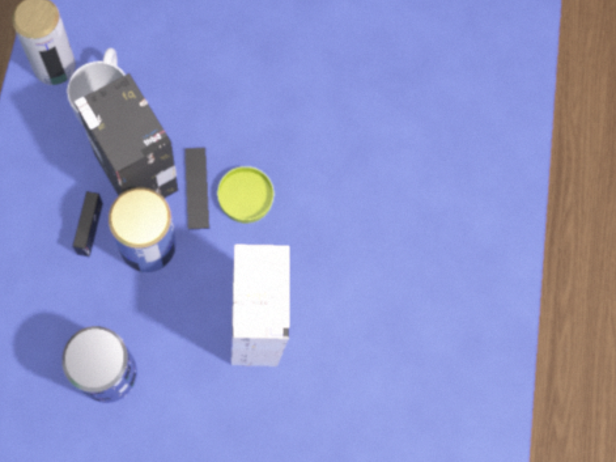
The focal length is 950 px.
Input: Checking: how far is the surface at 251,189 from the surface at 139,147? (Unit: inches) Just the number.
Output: 8.0
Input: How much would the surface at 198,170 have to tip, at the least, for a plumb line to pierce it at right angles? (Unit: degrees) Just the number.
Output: 0
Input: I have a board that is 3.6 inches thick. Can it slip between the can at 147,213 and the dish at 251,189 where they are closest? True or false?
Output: False
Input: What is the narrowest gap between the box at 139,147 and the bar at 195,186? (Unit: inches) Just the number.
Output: 0.4
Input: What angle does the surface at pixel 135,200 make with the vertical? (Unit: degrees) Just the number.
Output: 90
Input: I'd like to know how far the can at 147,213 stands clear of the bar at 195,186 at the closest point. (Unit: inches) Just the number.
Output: 0.7
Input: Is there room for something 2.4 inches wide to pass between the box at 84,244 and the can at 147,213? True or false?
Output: False
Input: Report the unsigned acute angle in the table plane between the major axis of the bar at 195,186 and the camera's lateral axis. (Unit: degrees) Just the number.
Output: 86
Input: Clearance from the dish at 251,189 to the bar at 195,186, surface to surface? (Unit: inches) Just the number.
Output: 0.5
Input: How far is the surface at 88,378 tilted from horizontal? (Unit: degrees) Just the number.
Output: 1
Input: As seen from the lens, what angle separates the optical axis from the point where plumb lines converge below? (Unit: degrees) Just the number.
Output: 16
